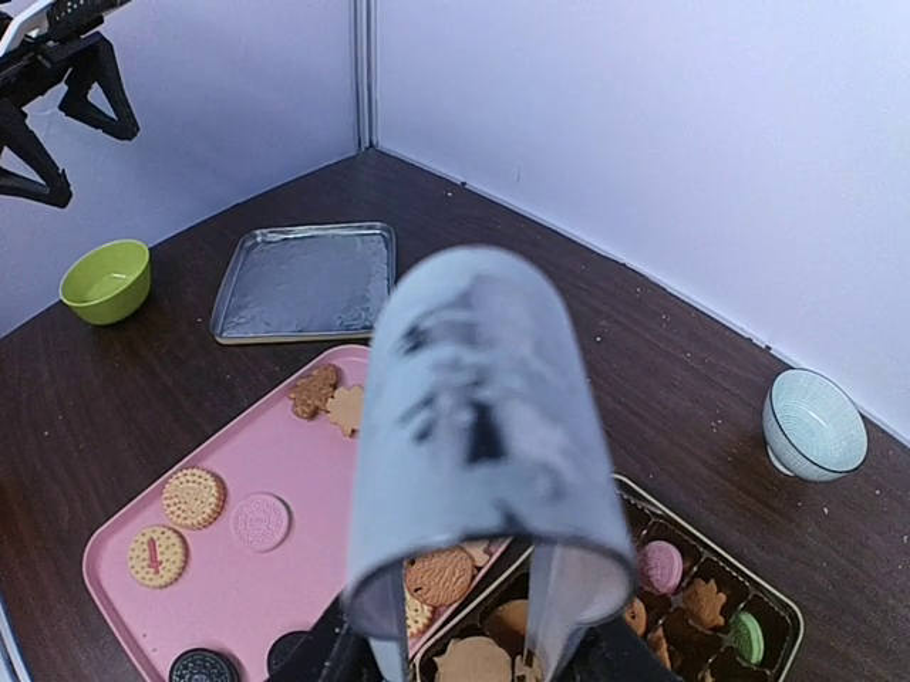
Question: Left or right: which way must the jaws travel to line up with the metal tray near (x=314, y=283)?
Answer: Left

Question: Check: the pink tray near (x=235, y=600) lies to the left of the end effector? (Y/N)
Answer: Y

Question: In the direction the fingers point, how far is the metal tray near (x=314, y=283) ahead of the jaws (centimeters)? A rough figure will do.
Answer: 41 cm

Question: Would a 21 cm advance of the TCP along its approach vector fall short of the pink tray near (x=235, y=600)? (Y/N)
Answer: N

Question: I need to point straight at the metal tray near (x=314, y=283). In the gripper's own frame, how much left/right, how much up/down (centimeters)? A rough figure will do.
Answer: 16 cm to the left and 6 cm down

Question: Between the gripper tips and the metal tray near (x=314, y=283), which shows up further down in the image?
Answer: The gripper tips

